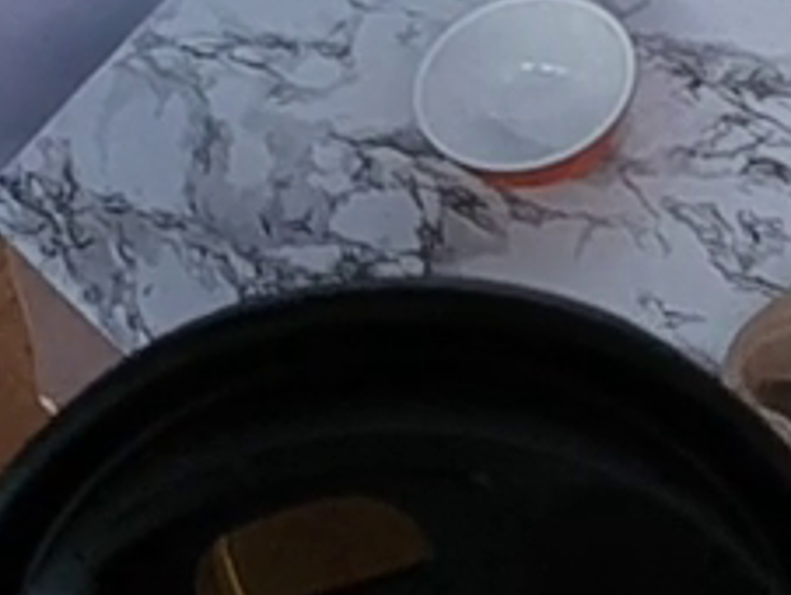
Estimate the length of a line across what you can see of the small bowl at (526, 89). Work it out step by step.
Actual size ~ 11.6 cm
Edge pixels: (414, 89), (631, 89)
Size in pixels = 631 - 414 = 217 px
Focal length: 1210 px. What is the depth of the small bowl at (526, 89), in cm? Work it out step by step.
Depth = focal length * actual size / size in pixels = 1210 * 11.6 / 217 = 64.7 cm
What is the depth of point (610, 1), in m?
0.711
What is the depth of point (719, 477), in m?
0.096
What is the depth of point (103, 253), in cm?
71.9
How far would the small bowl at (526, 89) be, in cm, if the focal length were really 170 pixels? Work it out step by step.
Depth = focal length * actual size / size in pixels = 170 * 11.6 / 217 = 9.1 cm
